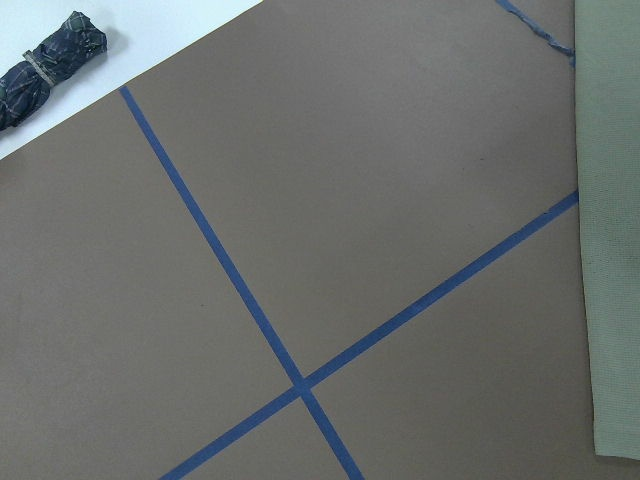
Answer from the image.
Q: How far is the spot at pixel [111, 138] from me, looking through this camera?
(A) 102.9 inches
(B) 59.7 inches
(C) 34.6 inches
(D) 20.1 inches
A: (D) 20.1 inches
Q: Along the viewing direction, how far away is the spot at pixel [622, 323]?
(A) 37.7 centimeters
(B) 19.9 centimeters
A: (A) 37.7 centimeters
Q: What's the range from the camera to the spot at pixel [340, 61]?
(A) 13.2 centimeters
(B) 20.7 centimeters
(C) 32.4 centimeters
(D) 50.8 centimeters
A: (D) 50.8 centimeters
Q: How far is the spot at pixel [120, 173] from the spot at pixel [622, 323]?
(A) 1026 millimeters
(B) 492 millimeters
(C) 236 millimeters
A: (B) 492 millimeters
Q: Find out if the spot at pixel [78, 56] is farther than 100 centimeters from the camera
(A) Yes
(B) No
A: (B) No
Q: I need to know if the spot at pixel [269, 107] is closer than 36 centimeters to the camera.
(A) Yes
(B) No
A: (B) No
